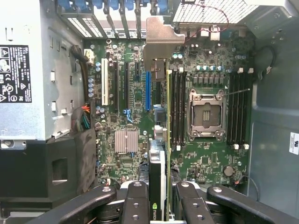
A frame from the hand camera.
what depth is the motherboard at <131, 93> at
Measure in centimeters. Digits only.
35.7

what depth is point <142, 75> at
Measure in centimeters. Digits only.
35.5

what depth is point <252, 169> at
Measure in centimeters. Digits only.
36.5

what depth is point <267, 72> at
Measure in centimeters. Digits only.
32.1

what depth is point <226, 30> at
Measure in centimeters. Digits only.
34.3

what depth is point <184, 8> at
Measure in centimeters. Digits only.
26.1

